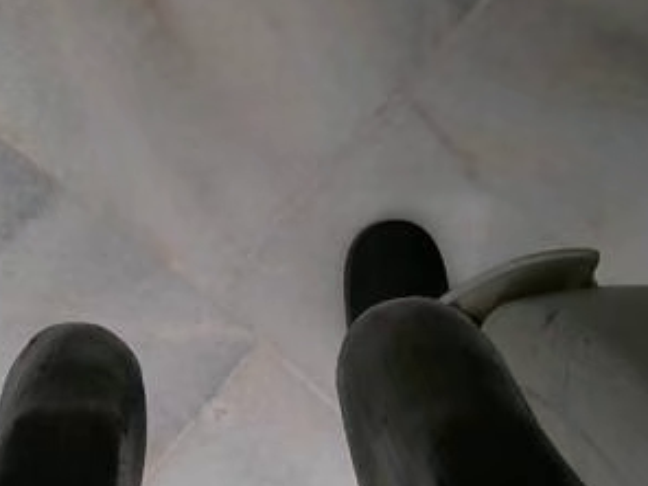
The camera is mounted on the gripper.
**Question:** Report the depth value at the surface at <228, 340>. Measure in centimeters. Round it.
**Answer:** Roughly 63 centimeters.

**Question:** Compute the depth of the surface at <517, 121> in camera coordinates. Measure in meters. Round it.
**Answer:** That's 0.63 meters.

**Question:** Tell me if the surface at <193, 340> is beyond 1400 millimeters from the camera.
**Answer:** No.

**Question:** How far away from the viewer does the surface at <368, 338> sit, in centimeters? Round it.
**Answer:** I'd say 11 centimeters.

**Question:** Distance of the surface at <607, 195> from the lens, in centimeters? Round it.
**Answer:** It's about 63 centimeters away.

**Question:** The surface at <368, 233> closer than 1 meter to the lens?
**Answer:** Yes.

